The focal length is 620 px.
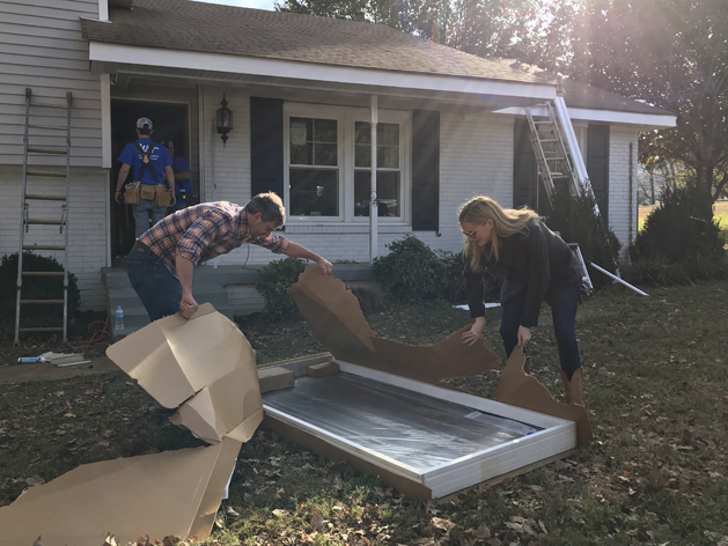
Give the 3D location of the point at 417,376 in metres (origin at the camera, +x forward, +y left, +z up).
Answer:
(4.81, -0.41, -0.80)

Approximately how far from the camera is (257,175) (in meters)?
9.24

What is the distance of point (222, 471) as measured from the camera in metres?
3.06

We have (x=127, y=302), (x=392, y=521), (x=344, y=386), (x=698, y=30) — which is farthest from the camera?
(x=698, y=30)

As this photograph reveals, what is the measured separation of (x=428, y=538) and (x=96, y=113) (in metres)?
7.27

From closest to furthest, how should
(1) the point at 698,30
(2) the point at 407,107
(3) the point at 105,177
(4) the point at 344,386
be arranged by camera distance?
(4) the point at 344,386
(3) the point at 105,177
(2) the point at 407,107
(1) the point at 698,30

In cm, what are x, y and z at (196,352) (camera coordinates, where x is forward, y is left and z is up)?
(364, 98, -46)

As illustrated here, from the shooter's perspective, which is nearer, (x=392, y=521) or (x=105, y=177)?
(x=392, y=521)

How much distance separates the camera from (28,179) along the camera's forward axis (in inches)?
321

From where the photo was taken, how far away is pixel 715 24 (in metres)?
16.6

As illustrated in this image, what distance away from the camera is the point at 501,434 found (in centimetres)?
370

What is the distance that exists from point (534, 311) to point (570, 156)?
25.4ft

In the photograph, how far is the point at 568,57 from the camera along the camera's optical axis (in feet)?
80.9

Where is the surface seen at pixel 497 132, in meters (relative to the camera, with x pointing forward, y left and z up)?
(11.17, -2.38, 2.51)

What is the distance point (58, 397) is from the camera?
5.07m

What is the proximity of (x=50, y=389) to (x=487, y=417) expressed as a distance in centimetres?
368

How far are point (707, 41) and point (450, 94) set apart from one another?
38.5 ft

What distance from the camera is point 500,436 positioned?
3.67m

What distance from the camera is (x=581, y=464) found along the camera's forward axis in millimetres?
3562

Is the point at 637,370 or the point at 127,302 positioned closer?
the point at 637,370

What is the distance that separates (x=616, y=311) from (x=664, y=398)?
12.8 feet

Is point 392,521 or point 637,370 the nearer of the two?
point 392,521

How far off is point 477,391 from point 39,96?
661 cm
